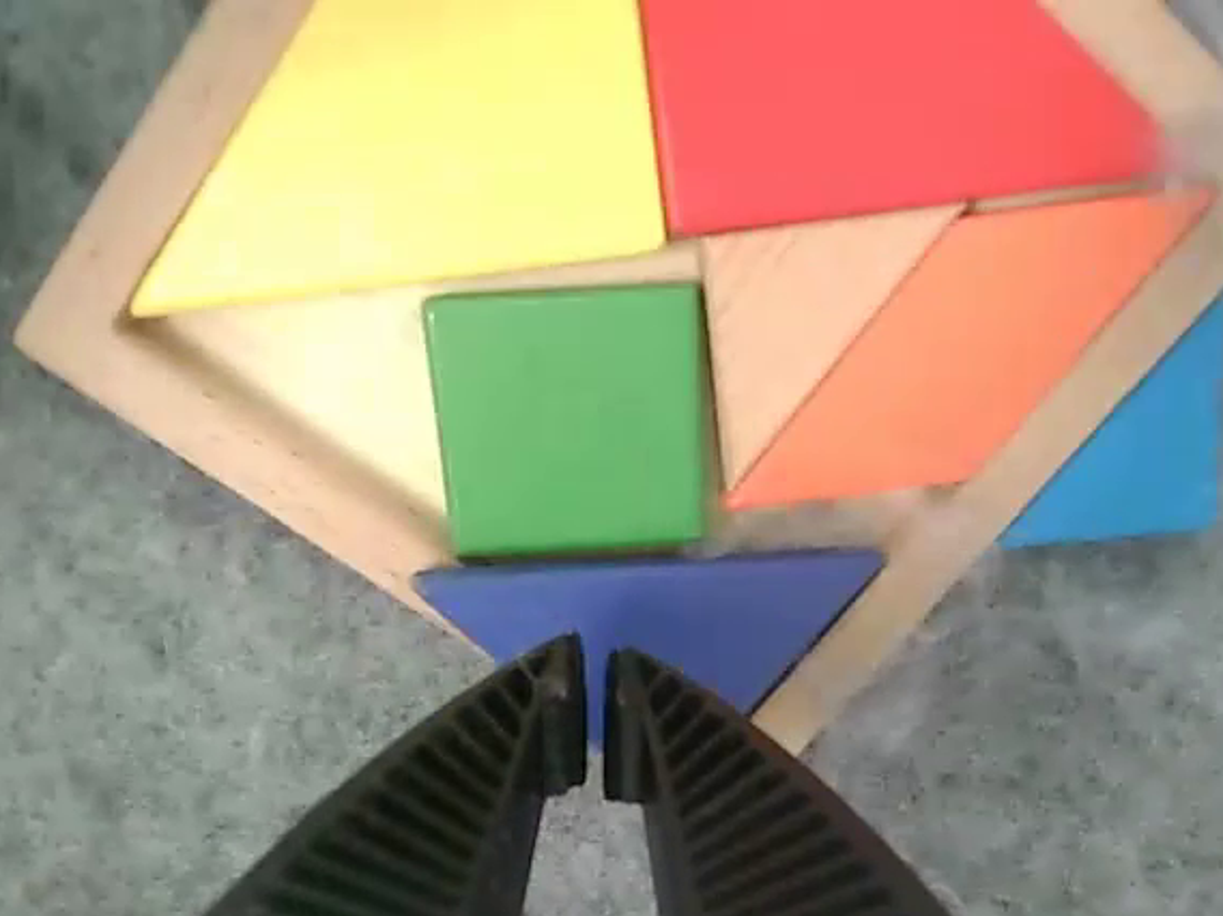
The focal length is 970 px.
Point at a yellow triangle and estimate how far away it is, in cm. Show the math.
Pixel: (435, 151)
Edge pixels: (215, 162), (648, 108)
Size in the image = sqrt((648 - 215)^2 + (162 - 108)^2) = 436 px
Physical size: about 5.3 cm
Distance = focal length * physical size / size in the image = 970 * 5.3 / 436 = 11.8 cm
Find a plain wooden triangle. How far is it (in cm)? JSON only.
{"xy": [800, 323], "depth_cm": 12.9}
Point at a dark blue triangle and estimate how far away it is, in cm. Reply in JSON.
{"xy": [693, 613], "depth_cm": 13.8}
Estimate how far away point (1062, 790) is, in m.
0.163
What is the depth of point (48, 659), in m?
0.145
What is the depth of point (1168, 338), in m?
0.132
